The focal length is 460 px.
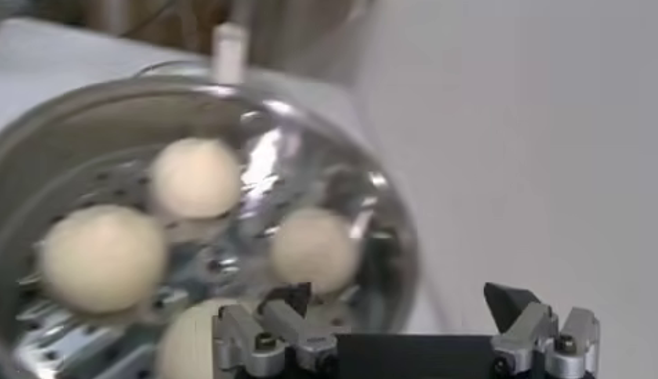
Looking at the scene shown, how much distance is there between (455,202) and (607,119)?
0.720ft

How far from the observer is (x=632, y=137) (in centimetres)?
35.3

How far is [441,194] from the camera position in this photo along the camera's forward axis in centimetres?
58.7

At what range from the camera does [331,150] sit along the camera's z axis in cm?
46.1

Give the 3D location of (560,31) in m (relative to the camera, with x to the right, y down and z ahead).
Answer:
(0.228, -0.156, 0.427)

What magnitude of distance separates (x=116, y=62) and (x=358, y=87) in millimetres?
387

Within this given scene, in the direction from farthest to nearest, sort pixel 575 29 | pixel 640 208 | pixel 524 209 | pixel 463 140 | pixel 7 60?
pixel 7 60
pixel 463 140
pixel 524 209
pixel 575 29
pixel 640 208

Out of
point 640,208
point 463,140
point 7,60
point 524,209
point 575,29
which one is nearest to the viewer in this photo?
point 640,208

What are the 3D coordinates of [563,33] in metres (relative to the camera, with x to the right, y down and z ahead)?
(0.229, -0.152, 0.423)

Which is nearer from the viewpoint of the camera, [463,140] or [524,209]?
[524,209]

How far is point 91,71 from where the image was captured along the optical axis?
70.1 cm

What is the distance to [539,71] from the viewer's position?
44.9 centimetres

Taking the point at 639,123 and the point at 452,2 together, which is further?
the point at 452,2

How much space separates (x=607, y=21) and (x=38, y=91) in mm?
685

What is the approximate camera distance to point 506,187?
484 millimetres

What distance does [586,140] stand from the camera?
1.289 ft

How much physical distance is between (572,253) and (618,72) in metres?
0.165

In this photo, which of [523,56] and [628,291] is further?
[523,56]

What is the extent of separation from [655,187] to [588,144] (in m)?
0.073

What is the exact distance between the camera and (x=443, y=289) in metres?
0.572

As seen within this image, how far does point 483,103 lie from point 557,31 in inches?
4.64

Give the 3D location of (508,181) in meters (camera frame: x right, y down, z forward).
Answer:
(0.195, -0.008, 0.482)

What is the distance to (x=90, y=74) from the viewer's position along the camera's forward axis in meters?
0.696
